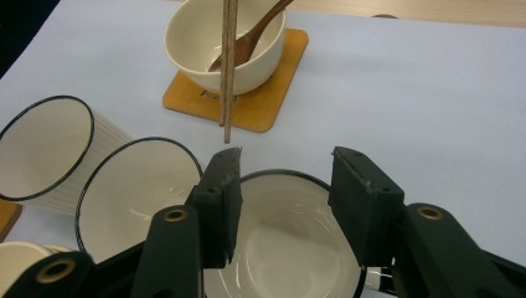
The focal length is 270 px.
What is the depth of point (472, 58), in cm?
26.4
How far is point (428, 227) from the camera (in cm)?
6.2
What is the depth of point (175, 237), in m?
0.06
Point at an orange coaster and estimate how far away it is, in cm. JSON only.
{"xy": [256, 107], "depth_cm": 28.6}
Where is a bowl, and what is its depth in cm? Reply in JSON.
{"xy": [143, 180], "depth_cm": 21.3}
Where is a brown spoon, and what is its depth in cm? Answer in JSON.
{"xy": [247, 41], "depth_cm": 26.8}
